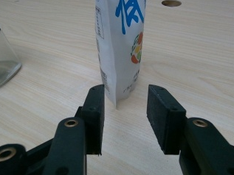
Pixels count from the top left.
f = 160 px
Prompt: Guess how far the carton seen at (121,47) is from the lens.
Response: 14.5 cm

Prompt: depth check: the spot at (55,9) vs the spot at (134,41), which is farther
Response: the spot at (55,9)

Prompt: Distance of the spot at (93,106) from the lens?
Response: 7.7 cm

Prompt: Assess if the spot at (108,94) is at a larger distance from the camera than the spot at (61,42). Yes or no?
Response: no

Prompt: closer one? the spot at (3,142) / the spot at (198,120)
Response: the spot at (198,120)

